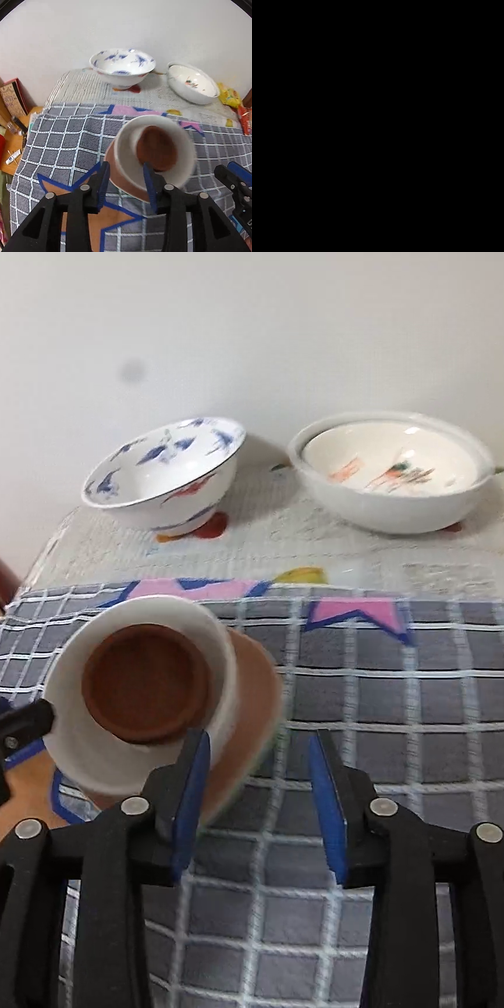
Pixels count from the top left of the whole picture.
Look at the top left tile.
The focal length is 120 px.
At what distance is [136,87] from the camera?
1.162ft

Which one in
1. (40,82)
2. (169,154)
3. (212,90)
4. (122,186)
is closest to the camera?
(122,186)

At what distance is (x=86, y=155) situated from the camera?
20.3 cm

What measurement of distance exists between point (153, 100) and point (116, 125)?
0.137m

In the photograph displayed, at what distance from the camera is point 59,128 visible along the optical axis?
24.0 centimetres

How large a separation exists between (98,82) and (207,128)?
35.3 centimetres

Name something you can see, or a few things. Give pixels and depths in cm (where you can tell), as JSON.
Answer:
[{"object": "brown plate", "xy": [120, 178]}, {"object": "grey checked cloth", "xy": [61, 139], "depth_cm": 22.3}, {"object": "blue-and-white bowl", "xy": [123, 65], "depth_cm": 36.8}, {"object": "white bowl", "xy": [126, 147], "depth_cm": 16.5}, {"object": "small brown bowl", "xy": [158, 149], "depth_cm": 17.7}]

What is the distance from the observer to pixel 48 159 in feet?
0.635

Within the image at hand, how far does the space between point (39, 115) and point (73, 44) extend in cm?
27.0

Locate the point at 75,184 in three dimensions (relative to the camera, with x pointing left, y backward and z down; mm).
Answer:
(82, -166, 94)

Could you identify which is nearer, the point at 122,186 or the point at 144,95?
the point at 122,186

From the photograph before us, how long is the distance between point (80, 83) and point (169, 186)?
1.209 feet

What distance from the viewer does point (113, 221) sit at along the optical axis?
152 mm

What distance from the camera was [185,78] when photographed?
1.280 ft

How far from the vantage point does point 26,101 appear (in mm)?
485

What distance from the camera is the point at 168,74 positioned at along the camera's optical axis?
12.42 inches

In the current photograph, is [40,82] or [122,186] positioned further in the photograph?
[40,82]

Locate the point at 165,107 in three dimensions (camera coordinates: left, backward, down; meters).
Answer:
(-0.109, -0.311, -0.052)
